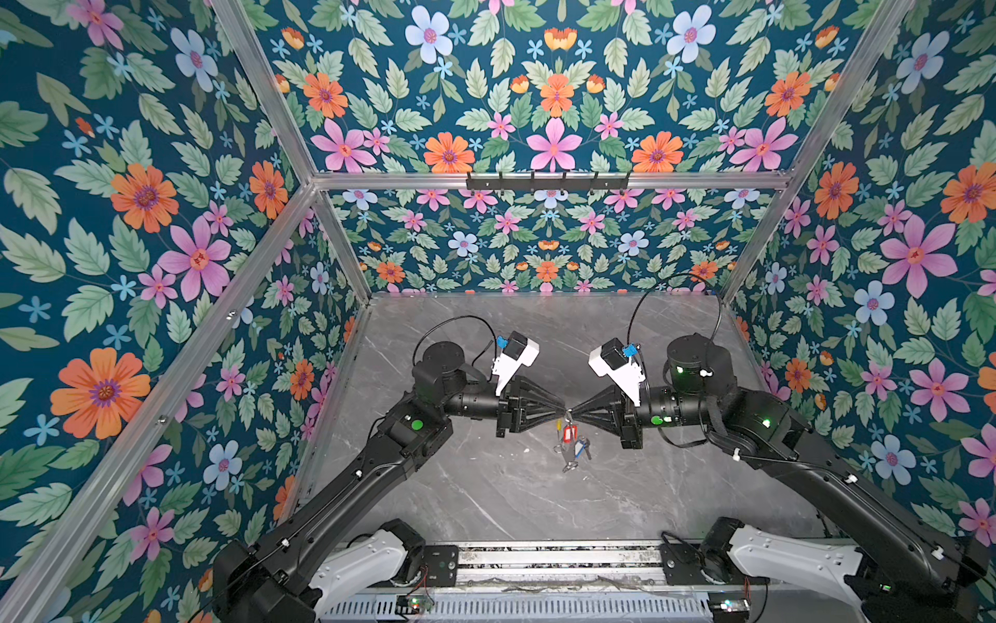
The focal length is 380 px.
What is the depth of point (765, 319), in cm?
108.5
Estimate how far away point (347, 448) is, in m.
0.918
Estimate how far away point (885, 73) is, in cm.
72.4
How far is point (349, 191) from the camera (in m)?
0.985
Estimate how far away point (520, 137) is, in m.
0.880
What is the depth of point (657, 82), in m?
0.792
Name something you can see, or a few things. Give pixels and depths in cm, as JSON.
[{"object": "aluminium base rail", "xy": [612, 567], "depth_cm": 76.3}, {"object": "black hook rail", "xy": [531, 185], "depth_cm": 93.5}]
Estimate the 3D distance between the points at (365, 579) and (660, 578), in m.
0.548
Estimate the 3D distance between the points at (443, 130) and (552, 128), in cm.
24.7
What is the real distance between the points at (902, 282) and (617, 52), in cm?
68.8
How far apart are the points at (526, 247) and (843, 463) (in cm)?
88.2
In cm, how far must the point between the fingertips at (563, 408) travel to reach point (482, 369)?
14.0
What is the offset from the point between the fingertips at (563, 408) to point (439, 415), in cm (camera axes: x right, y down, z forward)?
-18.3, 0.0, -4.5
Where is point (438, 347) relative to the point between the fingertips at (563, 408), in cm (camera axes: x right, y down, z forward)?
-18.2, -9.7, -5.3
